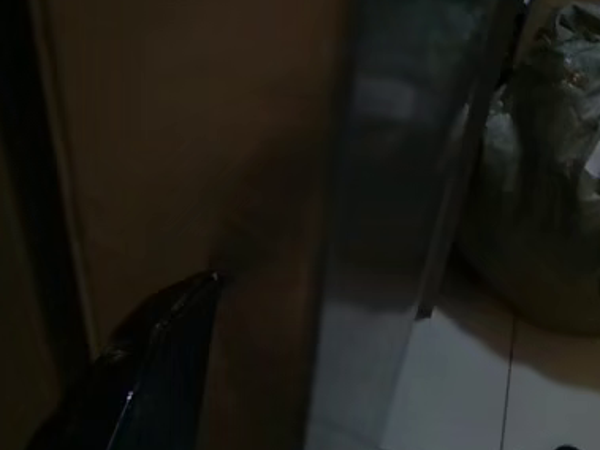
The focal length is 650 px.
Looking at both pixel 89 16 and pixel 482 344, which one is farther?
pixel 482 344

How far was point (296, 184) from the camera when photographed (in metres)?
0.100

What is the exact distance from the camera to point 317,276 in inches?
4.35

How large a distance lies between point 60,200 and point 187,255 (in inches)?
0.93

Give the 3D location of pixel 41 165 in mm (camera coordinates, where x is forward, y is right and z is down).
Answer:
(113, -43, -10)

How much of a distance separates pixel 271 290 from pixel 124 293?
3.0 centimetres

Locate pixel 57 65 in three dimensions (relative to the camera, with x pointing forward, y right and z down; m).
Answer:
(0.100, -0.036, -0.024)

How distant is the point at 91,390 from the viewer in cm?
7.8

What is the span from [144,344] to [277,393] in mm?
50

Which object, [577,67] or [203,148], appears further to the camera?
[577,67]

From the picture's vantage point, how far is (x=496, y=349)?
103.7 centimetres

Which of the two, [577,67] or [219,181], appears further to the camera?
[577,67]

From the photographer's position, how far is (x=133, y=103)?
0.329ft

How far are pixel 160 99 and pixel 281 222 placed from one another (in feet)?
0.086

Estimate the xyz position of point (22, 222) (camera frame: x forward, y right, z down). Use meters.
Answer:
(0.121, -0.050, 0.000)

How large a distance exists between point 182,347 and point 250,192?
0.026 m

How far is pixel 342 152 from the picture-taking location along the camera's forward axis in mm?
101

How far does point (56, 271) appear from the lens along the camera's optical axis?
0.126m

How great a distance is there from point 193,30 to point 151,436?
0.053 metres

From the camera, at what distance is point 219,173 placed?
0.103 m

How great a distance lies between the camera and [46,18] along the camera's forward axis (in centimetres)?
9.5
